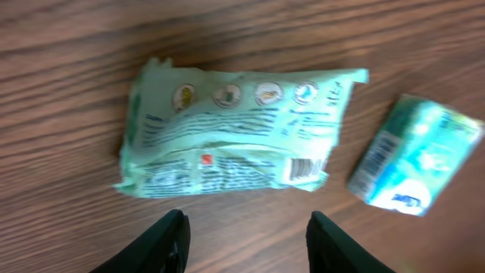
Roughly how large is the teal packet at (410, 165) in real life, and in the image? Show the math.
Physical size ≈ 7.4 cm
Opposite edges: (384, 208), (447, 107)
Apparent size = √((447 − 384)² + (208 − 107)²) = 119 px
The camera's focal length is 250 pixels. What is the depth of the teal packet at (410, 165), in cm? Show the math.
Distance = focal length × physical size / apparent size = 250 × 7.4 / 119 = 15.5 cm
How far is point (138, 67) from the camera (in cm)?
12.3
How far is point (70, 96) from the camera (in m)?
0.121
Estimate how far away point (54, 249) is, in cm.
15.1
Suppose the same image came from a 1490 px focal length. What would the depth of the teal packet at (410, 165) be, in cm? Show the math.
Distance = focal length × physical size / apparent size = 1490 × 7.4 / 119 = 92.7 cm
